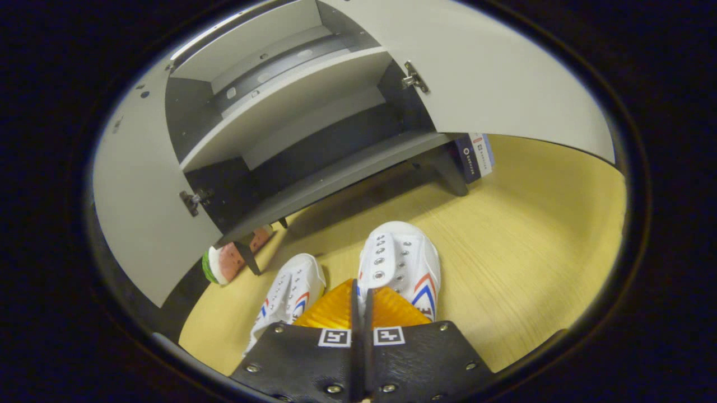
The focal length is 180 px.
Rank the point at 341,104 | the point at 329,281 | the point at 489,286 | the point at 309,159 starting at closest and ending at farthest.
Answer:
the point at 489,286, the point at 329,281, the point at 341,104, the point at 309,159

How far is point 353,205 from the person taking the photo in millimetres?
464

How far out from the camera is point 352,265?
26.0cm

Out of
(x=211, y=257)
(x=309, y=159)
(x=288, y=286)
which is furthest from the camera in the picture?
(x=309, y=159)

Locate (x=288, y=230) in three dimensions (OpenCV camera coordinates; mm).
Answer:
(-218, 85, 516)

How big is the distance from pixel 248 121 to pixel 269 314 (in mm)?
358

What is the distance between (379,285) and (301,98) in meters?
0.390

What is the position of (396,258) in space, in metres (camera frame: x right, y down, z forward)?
(0.034, 0.055, 0.157)

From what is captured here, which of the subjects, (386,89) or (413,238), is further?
(386,89)

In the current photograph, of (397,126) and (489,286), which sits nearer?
(489,286)

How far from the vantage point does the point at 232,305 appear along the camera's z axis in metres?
0.259

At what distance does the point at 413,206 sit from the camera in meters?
0.338

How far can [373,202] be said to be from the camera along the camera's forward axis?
426 mm

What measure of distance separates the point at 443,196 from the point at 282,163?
463mm

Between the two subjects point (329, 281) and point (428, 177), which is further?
point (428, 177)

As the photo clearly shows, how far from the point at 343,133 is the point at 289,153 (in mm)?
179

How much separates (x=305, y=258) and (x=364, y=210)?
0.209 meters

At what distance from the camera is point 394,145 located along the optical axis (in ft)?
1.032

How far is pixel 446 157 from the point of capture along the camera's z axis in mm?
267

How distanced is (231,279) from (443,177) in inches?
23.23

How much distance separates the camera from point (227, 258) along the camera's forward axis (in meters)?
0.372

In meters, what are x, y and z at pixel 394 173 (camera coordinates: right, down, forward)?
(0.112, -0.115, 0.552)

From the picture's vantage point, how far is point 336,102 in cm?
43.7
